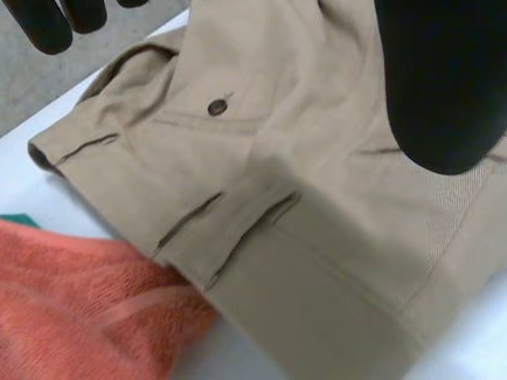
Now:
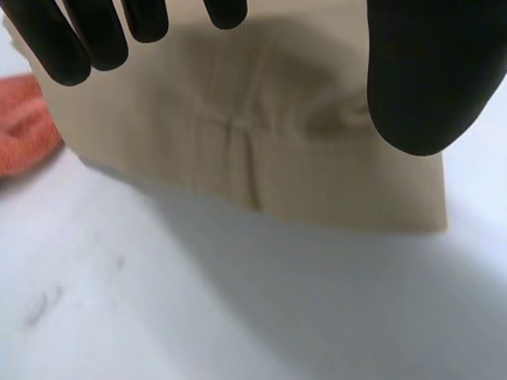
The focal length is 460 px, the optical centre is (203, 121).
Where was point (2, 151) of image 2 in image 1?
[106, 379]
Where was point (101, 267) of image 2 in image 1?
out of view
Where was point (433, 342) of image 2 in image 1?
out of view
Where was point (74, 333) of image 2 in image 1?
out of view
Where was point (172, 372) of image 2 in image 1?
out of view
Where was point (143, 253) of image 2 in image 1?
out of view
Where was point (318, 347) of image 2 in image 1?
out of view
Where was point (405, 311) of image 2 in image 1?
out of view
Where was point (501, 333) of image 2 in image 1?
out of view
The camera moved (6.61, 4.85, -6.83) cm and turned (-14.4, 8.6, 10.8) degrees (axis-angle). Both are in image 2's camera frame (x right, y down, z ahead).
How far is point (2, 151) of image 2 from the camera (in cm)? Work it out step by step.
Match in image 1: (106, 379)
Lens distortion: small
Without the rotation = (106, 379) rotated by (14.4, -8.6, -10.8) degrees = (83, 268)
Disparity in y = 268 − 151 = 117 px
Pixels from centre = 268 − 121 = 147 px
Depth = (focal length × move down − pixels from centre × move ahead) / disparity = (460 × 4.85 − 147 × (-6.83)) / 117 = (2231 − (-1004.01)) / 117 = 3235.01 / 117 = 27.6 cm
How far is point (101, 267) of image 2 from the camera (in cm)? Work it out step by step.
Match in image 1: out of view, so can't triangulate
Depth by eye ≈ 22.9 cm
